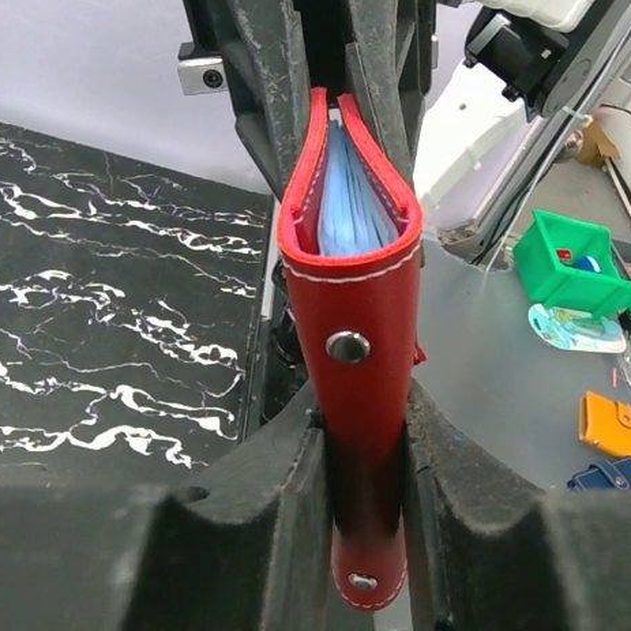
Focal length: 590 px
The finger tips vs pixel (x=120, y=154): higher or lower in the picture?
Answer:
Lower
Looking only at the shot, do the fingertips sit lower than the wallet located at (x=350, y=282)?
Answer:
Yes
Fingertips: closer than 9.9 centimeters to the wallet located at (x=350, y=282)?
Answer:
Yes
